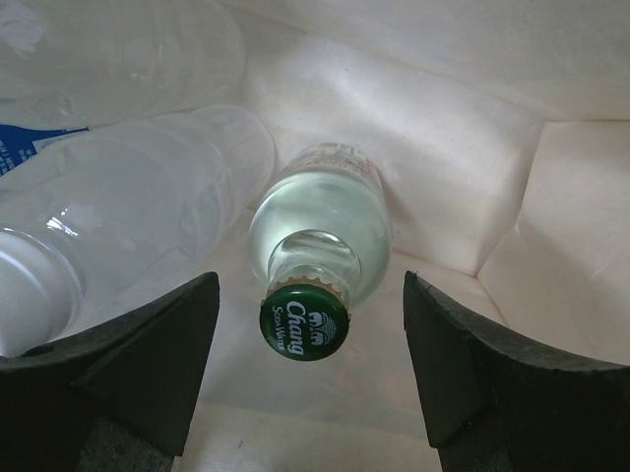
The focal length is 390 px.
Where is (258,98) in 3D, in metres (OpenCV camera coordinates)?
(-0.042, -0.088, 0.252)

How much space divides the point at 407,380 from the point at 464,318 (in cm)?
8.5

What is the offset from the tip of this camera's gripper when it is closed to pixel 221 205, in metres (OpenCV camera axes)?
(-0.037, -0.031, 0.013)

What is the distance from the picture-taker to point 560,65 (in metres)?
0.150

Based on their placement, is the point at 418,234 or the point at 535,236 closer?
the point at 535,236

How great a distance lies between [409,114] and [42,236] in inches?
8.36

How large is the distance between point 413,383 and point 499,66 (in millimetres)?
155

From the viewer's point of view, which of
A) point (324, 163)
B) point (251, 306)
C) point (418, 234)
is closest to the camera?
point (324, 163)

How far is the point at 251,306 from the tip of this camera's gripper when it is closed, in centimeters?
6.5

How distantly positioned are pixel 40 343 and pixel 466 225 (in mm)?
249

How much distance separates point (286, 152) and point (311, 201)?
0.393ft

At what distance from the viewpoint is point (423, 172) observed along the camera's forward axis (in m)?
0.261

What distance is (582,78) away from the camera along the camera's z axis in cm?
15.1

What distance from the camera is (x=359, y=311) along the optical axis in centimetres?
21.4

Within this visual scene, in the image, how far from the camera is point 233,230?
10.20 inches

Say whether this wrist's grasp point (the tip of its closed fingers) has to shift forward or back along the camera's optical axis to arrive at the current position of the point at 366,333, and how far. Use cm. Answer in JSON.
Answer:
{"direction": "forward", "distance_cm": 4.8}

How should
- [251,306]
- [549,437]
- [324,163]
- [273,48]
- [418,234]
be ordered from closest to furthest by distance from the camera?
[549,437]
[324,163]
[251,306]
[273,48]
[418,234]

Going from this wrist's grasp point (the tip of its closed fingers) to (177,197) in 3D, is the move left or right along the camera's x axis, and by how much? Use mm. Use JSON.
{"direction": "left", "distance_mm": 45}

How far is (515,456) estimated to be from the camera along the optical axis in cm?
6.5

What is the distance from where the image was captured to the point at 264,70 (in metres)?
0.245

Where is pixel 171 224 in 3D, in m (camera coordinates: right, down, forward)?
(-0.051, -0.003, 0.130)

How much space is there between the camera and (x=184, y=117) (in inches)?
6.96

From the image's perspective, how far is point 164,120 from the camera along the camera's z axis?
0.160m

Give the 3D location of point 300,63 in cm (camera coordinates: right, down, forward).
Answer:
(-1.4, -10.7, 24.2)

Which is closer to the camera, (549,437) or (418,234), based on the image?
(549,437)
